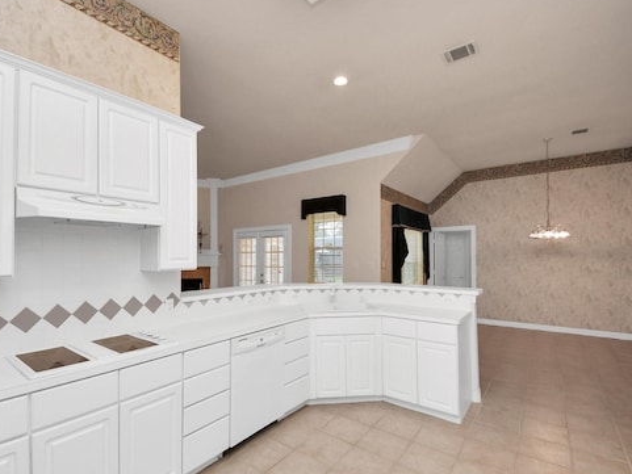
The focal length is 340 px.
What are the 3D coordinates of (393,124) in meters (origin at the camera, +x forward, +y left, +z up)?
(4.43, -0.96, 1.42)

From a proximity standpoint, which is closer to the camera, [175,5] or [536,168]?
[175,5]

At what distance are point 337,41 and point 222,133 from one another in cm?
236

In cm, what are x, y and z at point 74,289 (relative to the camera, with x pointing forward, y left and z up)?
(195, 147, -32)

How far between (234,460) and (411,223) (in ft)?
15.4

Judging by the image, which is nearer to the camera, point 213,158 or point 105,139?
point 105,139

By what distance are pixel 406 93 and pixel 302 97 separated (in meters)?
1.08

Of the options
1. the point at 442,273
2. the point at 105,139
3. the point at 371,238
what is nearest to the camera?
the point at 105,139

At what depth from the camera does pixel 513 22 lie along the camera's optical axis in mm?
2590

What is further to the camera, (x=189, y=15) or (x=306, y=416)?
(x=306, y=416)

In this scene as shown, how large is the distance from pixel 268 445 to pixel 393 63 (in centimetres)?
328

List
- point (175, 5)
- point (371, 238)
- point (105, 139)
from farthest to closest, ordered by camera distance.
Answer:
point (371, 238)
point (175, 5)
point (105, 139)

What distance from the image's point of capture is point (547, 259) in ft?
21.2

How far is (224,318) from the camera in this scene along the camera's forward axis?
2.77 m

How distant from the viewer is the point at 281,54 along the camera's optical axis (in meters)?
2.86

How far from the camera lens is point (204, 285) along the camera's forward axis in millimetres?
6645

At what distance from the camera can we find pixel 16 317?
1701 millimetres

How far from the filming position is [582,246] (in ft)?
20.4

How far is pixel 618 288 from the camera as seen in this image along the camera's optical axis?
5.94 metres

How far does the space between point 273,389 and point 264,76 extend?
2.78m

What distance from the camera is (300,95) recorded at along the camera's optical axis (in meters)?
3.59

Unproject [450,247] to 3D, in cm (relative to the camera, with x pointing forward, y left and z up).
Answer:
(782, -299, -26)

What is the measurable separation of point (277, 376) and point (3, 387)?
1.77 meters
